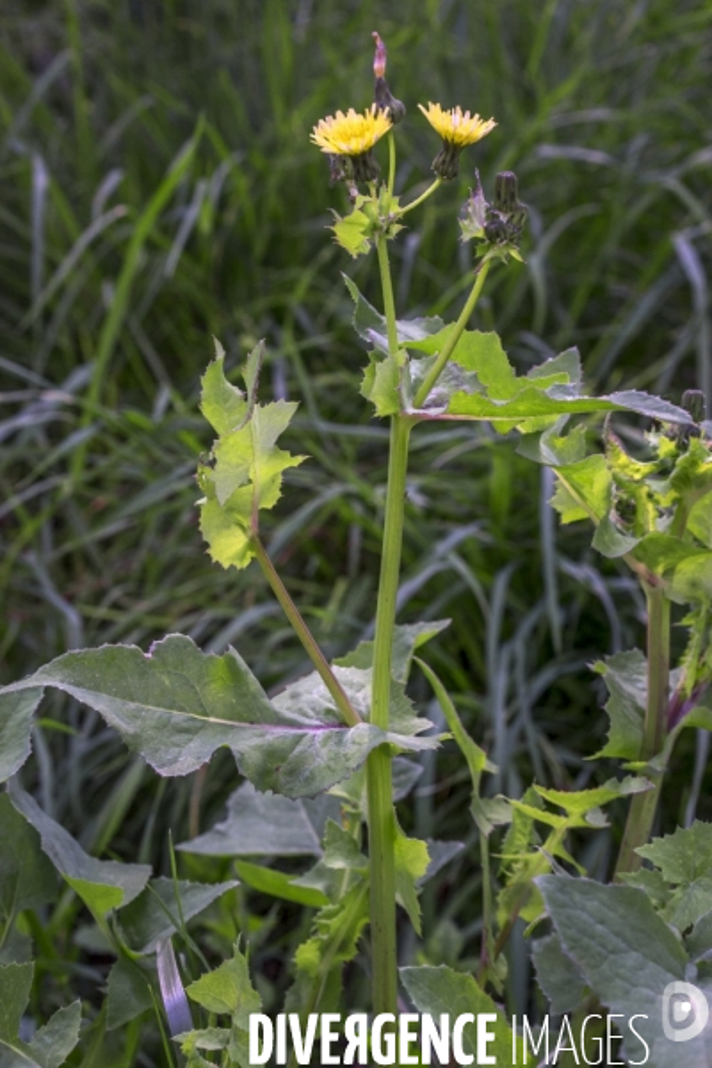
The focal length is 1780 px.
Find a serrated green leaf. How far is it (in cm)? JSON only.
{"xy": [559, 404], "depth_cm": 47.0}
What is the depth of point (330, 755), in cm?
47.7
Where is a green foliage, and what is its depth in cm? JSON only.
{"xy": [241, 461], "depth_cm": 49.3}
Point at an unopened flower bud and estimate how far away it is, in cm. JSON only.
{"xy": [383, 88], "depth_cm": 50.0}
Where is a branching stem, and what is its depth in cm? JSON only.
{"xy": [383, 702], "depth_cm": 49.6}
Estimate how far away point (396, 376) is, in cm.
48.8
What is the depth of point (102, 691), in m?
0.487
